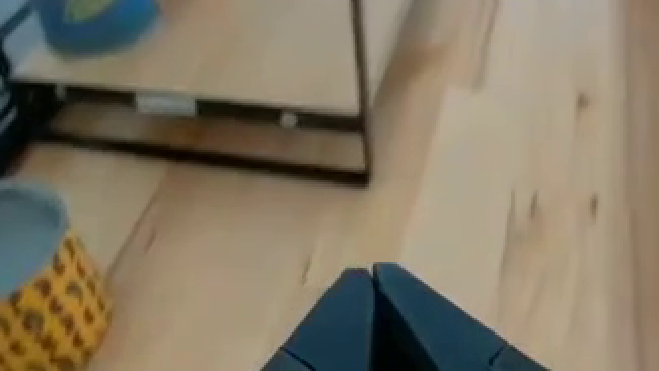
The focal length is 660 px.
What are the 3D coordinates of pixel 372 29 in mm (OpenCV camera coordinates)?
(22, -83, 348)

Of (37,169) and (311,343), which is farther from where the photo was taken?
(37,169)

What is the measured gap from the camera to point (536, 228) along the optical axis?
0.306m

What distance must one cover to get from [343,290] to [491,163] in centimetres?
25.7

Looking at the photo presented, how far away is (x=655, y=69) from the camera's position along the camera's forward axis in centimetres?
37.8

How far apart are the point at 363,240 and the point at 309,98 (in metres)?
0.072

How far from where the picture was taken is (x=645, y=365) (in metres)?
0.255

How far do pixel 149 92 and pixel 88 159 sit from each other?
0.218 ft

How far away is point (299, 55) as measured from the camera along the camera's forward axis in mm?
338

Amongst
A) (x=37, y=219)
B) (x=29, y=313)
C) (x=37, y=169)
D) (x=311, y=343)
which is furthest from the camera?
(x=37, y=169)

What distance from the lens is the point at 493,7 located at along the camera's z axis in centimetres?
43.7

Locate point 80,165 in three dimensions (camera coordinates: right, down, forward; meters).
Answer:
(-0.140, -0.011, 0.363)

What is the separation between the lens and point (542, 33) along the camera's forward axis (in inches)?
16.20

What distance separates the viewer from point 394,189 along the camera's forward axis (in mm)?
330

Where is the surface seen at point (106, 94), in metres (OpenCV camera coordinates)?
(-0.117, -0.048, 0.339)

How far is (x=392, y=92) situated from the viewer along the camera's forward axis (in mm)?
384

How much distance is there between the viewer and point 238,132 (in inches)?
14.67

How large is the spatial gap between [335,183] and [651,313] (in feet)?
0.503

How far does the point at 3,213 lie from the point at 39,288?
0.146 ft

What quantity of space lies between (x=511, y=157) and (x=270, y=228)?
12.8 cm

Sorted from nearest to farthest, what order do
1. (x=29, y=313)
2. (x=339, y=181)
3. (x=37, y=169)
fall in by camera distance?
1. (x=29, y=313)
2. (x=339, y=181)
3. (x=37, y=169)

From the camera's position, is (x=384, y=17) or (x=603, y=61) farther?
(x=603, y=61)

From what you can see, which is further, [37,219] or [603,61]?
[603,61]
